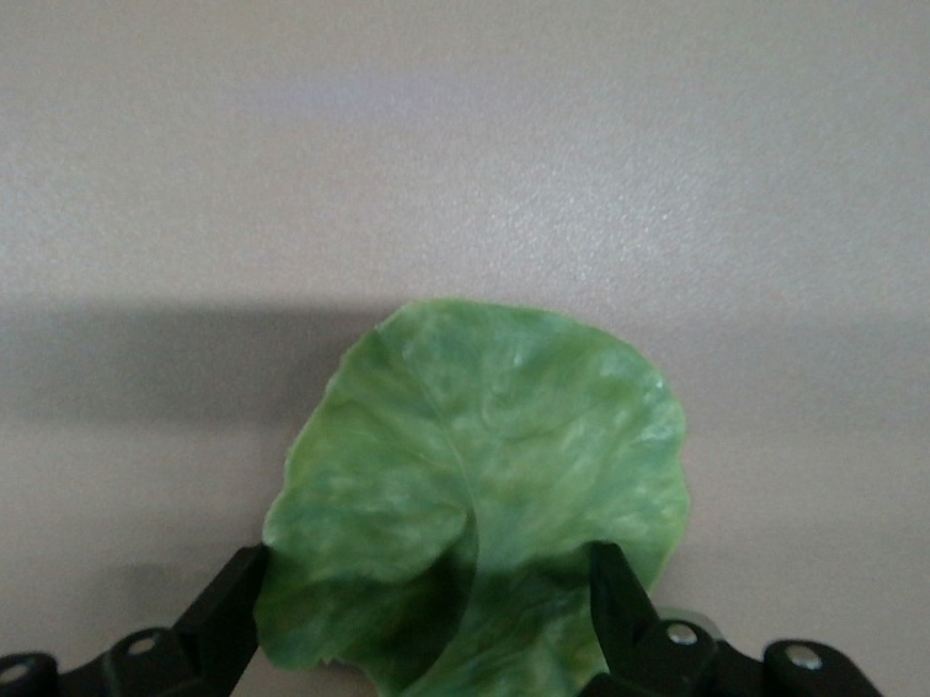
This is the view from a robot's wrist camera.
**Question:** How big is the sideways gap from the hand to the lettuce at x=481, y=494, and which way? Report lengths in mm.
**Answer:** 14 millimetres to the right

